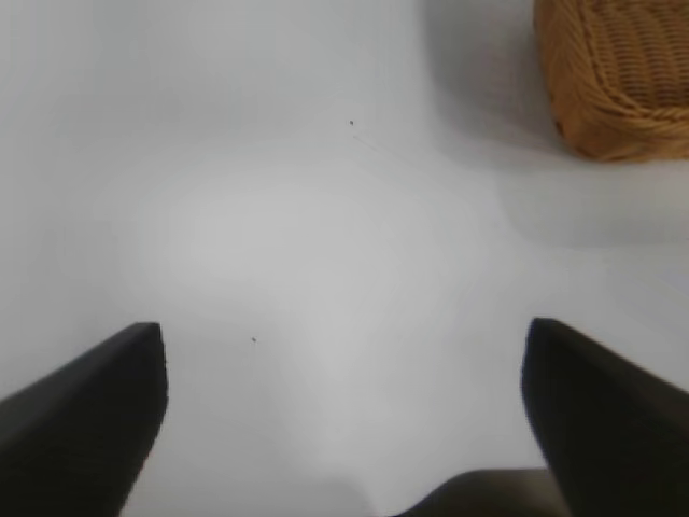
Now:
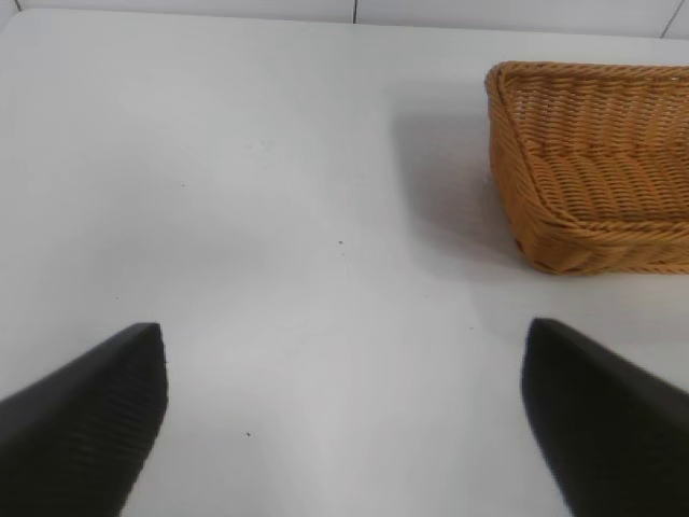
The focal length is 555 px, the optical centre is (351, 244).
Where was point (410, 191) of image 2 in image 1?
[435, 55]
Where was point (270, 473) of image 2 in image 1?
[275, 379]
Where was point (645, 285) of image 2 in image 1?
out of view
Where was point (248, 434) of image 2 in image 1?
[252, 339]
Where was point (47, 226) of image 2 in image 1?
[13, 96]
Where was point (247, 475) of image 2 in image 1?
[251, 381]
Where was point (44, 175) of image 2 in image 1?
[3, 30]
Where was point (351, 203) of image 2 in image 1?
[365, 70]
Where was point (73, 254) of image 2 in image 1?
[46, 131]
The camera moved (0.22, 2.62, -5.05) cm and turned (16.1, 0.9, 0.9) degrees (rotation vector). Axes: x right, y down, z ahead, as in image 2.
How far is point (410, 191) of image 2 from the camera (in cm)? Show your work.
In image 1: (435, 55)
Lens distortion: small
Corrected for the turn = (435, 55) rotated by (-16.1, -0.9, -0.9) degrees = (420, 217)
Disparity in y = 217 - 191 = 26 px
Pixels from centre = 217 - 244 = -27 px
Depth = (focal length × move down - pixels from centre × move ahead) / disparity = (555 × 2.62 - (-27) × (-5.05)) / 26 = (1454.1 - 136.35) / 26 = 1317.75 / 26 = 50.7 cm
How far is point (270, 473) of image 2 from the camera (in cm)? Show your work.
In image 1: (275, 379)
Lens distortion: small
Corrected for the turn = (275, 379) rotated by (-16.1, -0.9, -0.9) degrees = (260, 564)
Disparity in y = 564 - 473 = 91 px
Pixels from centre = 564 - 244 = 320 px
Depth = (focal length × move down - pixels from centre × move ahead) / disparity = (555 × 2.62 - 320 × (-5.05)) / 91 = (1454.1 - (-1616)) / 91 = 3070.1 / 91 = 33.7 cm
